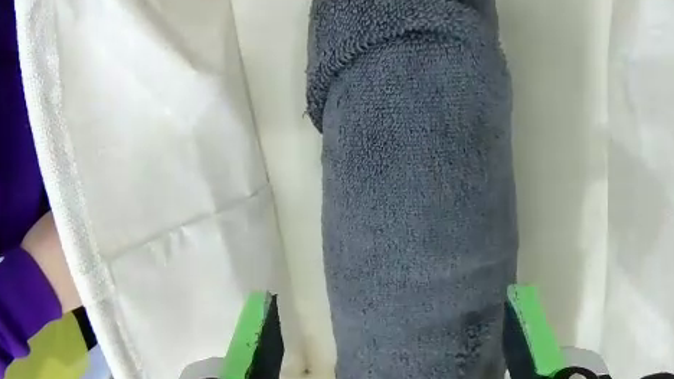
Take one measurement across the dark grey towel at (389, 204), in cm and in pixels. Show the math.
True span ≈ 7.4 cm
Opposite edges: (321, 207), (514, 199)
Span in the image = √((514 - 321)² + (207 - 199)²) = 193 px
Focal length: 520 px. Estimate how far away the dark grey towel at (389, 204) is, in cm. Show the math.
Depth = focal length × true span / span in the image = 520 × 7.4 / 193 = 19.9 cm
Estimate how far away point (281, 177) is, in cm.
28.1
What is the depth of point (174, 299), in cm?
21.1
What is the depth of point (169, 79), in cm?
21.7
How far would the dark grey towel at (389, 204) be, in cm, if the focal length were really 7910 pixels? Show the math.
Depth = focal length × true span / span in the image = 7910 × 7.4 / 193 = 303.3 cm
